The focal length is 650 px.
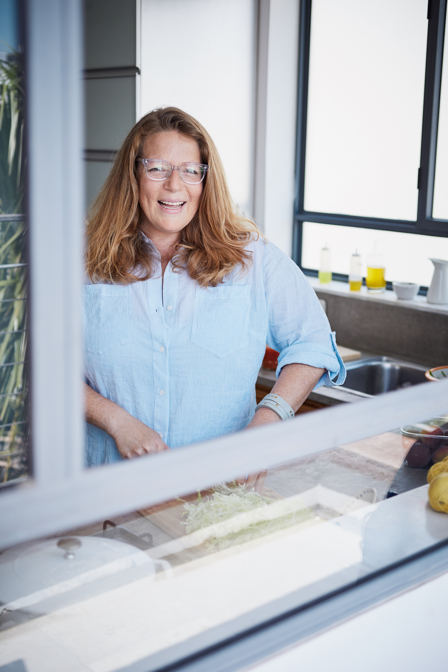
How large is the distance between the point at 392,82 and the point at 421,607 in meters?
2.49

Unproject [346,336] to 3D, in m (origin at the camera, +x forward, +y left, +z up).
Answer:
(2.93, -0.55, 0.00)

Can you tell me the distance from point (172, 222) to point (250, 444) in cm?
87

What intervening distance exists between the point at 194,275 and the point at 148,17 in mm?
1651

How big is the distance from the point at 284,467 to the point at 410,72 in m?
2.42

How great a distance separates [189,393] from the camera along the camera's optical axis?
137 centimetres

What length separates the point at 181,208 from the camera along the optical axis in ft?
4.41

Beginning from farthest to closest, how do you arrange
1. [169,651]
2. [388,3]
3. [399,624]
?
[388,3]
[399,624]
[169,651]

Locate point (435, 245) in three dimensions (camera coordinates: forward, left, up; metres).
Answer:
(2.79, -0.92, 0.39)

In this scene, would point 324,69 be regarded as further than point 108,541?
Yes

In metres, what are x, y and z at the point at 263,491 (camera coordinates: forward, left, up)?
(0.91, -0.06, -0.22)

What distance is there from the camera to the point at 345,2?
2.94 m

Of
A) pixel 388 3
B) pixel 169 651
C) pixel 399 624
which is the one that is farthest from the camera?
pixel 388 3

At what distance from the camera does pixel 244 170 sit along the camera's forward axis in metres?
3.18

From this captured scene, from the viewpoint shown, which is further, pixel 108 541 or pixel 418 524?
pixel 418 524

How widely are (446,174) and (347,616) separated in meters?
2.30

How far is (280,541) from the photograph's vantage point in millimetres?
836

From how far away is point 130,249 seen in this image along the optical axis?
4.56ft

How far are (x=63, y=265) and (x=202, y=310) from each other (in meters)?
0.96

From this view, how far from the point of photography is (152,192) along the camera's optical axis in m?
1.33

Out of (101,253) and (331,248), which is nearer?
(101,253)

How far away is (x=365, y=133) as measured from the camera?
9.80 feet

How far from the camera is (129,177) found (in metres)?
1.36
